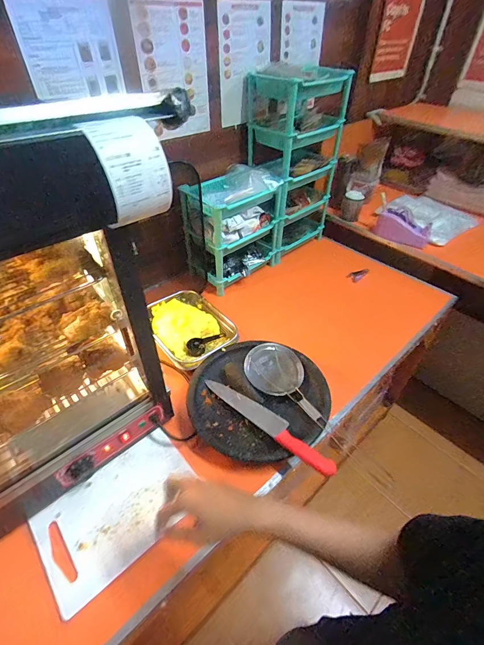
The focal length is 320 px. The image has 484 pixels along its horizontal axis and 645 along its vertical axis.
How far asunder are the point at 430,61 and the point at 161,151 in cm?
190.2

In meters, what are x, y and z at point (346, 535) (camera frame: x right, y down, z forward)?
(0.132, 0.269, 0.404)

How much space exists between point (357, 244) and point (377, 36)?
0.811 metres

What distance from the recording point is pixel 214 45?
909 mm

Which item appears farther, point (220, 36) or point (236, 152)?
point (236, 152)

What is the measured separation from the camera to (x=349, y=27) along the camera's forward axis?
1.299 metres

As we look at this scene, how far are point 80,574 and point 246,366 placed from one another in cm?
51.9

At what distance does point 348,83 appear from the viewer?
1.035 meters

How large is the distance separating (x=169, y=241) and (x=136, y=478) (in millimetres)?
762

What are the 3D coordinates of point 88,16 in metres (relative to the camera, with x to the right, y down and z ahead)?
(-0.337, -0.673, 0.703)

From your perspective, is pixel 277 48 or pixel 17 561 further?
pixel 277 48

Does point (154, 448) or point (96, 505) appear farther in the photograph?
point (154, 448)

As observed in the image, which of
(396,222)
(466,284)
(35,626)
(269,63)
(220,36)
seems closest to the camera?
(35,626)

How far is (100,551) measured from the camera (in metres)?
0.595

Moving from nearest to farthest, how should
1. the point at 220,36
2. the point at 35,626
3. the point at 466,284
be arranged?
the point at 35,626 < the point at 220,36 < the point at 466,284

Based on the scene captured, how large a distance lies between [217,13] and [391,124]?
0.850 metres

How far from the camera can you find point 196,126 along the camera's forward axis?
998mm

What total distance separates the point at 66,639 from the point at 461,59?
7.928 ft

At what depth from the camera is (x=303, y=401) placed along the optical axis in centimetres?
77.0

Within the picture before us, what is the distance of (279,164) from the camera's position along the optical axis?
3.466 ft

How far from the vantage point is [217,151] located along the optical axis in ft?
3.627

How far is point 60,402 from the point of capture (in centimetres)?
68.9

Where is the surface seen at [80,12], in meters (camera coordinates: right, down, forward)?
(-0.348, -0.670, 0.691)
